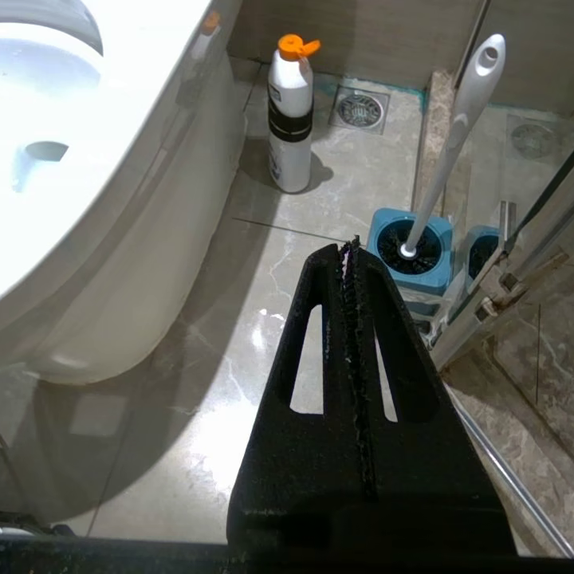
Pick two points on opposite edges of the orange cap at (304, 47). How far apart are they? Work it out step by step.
Actual size ≈ 5.1 cm
Edges: (278, 47), (320, 47)
Apparent size = 320 - 278 = 42 px
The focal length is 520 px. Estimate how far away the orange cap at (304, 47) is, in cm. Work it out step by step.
Depth = focal length × actual size / apparent size = 520 × 5.1 / 42 = 63.1 cm
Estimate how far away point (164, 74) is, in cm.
38.8
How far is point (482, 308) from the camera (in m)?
0.455
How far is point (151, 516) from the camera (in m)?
0.627
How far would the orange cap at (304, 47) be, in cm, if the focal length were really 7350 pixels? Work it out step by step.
Depth = focal length × actual size / apparent size = 7350 × 5.1 / 42 = 892.5 cm
